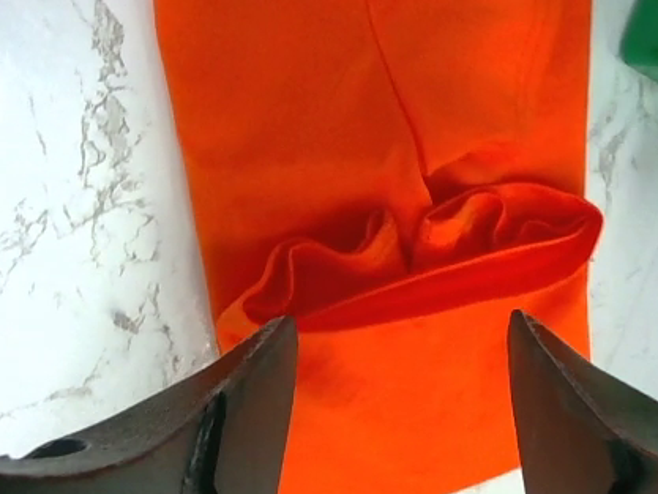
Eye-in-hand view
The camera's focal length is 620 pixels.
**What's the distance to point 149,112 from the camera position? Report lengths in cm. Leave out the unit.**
25.6

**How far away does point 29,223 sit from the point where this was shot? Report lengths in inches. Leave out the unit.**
10.0

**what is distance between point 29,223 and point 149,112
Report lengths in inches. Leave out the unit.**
2.5

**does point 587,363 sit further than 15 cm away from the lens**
No.

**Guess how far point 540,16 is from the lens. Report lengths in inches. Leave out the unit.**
10.9

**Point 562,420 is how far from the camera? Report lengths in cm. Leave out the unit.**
9.3

